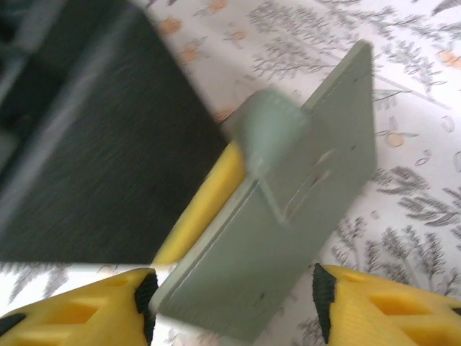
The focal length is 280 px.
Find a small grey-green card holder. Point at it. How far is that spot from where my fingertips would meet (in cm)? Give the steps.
Where the fingertips would meet: pixel (236, 280), depth ≈ 9.3 cm
Small grey-green card holder: pixel (311, 155), depth ≈ 9.2 cm
Forward = object depth - fingertip depth = 9.2 - 9.3 = -0.1 cm
Right of the fingertips ≈ 2.5 cm
Down from the fingertips ≈ -4.1 cm
Straight-line distance = √(forward² + right² + down²) = √((-0.1)² + 2.5² + (-4.1)²) = 4.8 cm
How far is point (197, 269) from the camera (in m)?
0.071
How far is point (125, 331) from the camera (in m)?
0.069
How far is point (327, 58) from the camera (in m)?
0.194
